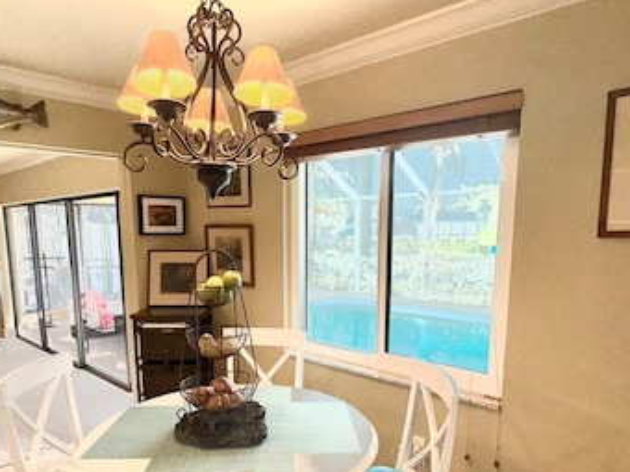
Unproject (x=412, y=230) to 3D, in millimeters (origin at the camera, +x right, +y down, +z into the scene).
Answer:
(480, -1, 2290)

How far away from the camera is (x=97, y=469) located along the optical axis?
122cm

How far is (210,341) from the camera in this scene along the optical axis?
4.96 ft

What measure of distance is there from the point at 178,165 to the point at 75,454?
2.40 m

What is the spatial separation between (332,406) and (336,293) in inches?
37.9

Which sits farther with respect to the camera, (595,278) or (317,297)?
(317,297)

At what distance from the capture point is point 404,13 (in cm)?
205

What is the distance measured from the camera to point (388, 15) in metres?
2.07

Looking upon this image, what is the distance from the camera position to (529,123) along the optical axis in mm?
1821

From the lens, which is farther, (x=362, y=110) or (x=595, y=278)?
(x=362, y=110)

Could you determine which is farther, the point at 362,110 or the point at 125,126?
the point at 125,126

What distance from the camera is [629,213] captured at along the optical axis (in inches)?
62.0

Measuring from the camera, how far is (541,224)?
1.78 metres

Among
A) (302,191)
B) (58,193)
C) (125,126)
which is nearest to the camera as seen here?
(302,191)

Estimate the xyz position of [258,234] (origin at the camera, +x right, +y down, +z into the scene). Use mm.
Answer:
(-363, 20, 2875)

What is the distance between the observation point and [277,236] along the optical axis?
277 centimetres

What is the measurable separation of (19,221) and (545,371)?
259 inches

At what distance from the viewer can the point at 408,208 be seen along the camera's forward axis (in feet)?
7.56

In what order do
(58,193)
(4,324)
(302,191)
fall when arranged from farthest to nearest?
(4,324) → (58,193) → (302,191)

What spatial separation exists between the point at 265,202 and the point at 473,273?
1329 millimetres

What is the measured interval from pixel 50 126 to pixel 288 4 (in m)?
1.80

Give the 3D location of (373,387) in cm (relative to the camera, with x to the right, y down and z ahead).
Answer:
(30, 81, 226)

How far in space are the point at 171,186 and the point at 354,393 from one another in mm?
2024
